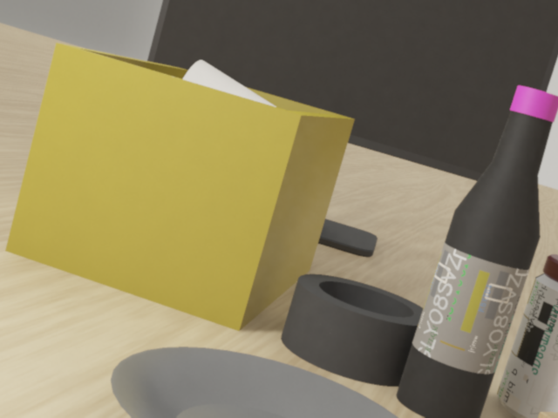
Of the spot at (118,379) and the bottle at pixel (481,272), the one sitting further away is the bottle at pixel (481,272).
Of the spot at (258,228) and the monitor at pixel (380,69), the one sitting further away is the monitor at pixel (380,69).
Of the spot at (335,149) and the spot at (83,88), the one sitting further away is the spot at (335,149).
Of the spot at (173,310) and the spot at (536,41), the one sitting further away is the spot at (536,41).
